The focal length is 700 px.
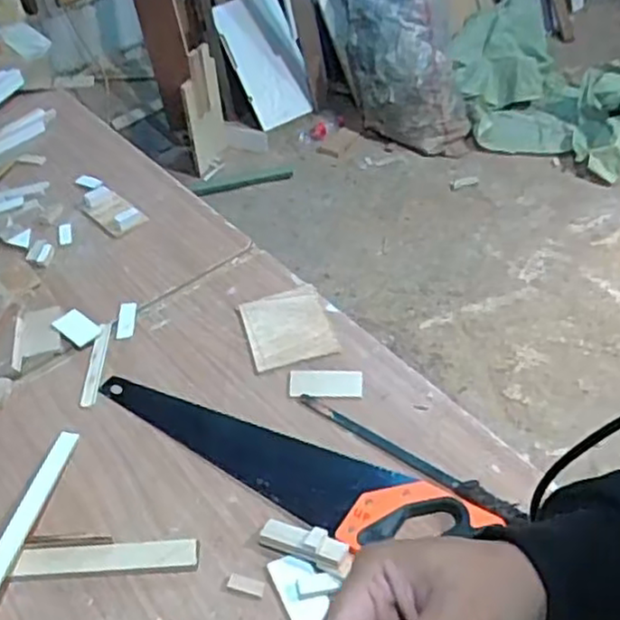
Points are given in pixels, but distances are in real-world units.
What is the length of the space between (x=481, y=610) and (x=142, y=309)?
0.84 metres

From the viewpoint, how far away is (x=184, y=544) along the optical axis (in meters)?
0.76

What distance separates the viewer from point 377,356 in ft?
3.08

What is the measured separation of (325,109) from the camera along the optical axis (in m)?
2.81

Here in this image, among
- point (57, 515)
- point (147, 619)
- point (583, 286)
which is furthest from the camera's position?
point (583, 286)

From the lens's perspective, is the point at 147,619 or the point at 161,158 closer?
the point at 147,619

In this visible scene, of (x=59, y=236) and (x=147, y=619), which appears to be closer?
(x=147, y=619)

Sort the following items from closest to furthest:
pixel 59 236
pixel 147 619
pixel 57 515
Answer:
pixel 147 619 < pixel 57 515 < pixel 59 236

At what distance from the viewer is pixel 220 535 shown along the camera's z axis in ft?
2.53

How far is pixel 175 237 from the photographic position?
3.770ft

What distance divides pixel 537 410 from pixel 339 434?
1.08 metres

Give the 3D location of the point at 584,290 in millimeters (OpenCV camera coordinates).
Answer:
(793, -55, 2056)

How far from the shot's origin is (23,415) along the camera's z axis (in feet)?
3.01

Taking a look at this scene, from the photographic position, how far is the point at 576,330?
193.0 cm

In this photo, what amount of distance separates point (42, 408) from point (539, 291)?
1555 mm

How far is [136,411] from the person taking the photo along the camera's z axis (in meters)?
0.91

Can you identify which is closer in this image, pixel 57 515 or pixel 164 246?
pixel 57 515

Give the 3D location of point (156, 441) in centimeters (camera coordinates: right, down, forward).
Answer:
(-19.2, 16.4, 86.5)

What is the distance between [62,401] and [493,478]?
1.838 ft

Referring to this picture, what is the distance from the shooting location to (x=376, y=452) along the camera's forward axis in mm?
830

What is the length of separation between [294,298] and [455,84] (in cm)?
190.2

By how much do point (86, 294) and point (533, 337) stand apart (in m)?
1.29

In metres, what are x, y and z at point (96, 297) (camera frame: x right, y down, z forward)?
(-0.332, -0.019, 1.077)
